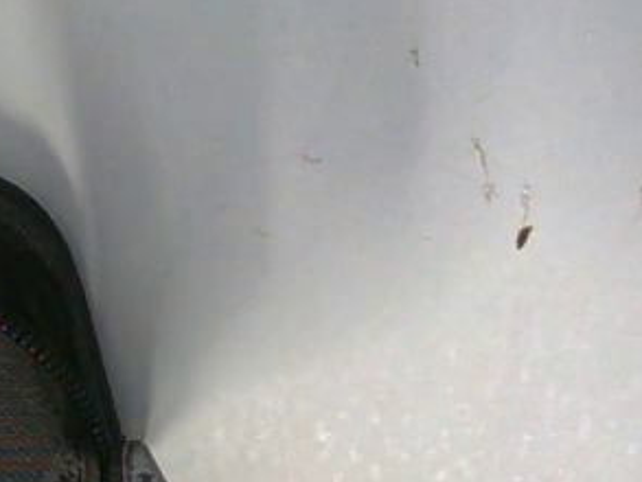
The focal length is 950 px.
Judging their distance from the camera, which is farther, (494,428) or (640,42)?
(494,428)

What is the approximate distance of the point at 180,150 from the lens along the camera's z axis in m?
0.126

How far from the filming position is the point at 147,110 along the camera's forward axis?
0.125m

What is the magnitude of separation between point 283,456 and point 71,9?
0.238 feet

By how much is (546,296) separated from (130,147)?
58 millimetres

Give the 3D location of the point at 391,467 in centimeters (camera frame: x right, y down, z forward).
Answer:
(1.0, 3.4, 14.4)

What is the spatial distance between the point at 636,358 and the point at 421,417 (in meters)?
0.029

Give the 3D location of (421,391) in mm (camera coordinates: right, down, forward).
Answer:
(14, 21, 138)

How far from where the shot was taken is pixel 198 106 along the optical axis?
0.124m

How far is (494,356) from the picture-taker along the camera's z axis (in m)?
0.134

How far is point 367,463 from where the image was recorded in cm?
14.4

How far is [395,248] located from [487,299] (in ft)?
0.045

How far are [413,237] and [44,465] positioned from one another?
65 mm

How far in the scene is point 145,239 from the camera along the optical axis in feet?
0.434

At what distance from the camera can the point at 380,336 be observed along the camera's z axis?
0.444 ft

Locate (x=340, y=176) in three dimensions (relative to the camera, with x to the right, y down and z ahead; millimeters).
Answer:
(2, -8, 126)

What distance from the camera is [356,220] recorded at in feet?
0.421

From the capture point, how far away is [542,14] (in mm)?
116

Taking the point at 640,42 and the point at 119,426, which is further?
the point at 119,426

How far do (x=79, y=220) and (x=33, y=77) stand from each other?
0.021 m
